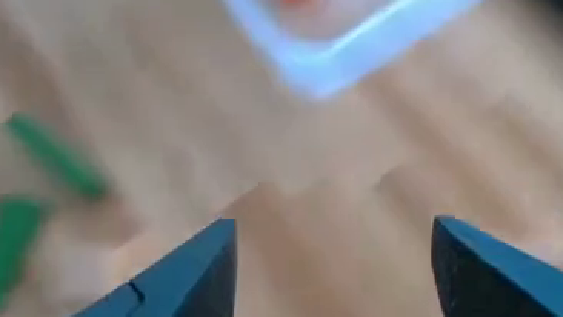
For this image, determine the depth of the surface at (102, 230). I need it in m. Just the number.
0.331
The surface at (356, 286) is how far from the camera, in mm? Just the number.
308
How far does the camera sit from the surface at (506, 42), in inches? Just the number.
14.0
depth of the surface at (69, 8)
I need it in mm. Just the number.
394
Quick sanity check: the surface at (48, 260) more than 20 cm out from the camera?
yes
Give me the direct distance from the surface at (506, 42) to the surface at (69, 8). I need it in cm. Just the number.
33.3
